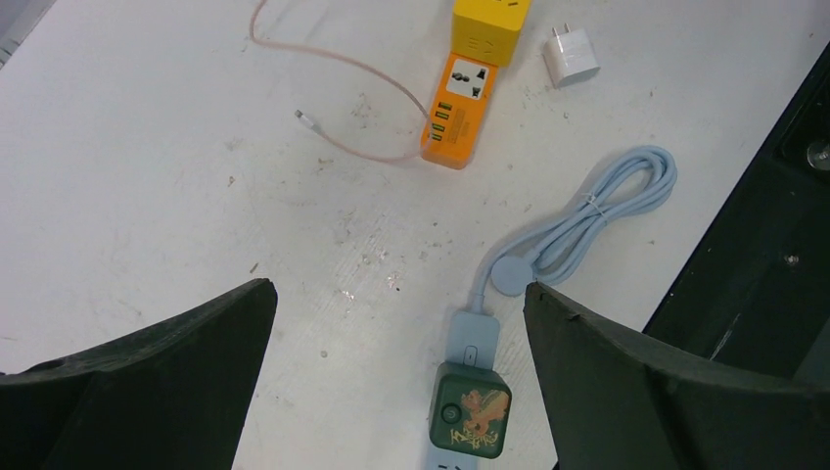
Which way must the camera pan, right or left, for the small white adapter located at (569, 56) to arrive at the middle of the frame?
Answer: Right.
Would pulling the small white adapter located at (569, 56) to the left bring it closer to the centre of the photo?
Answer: Yes.
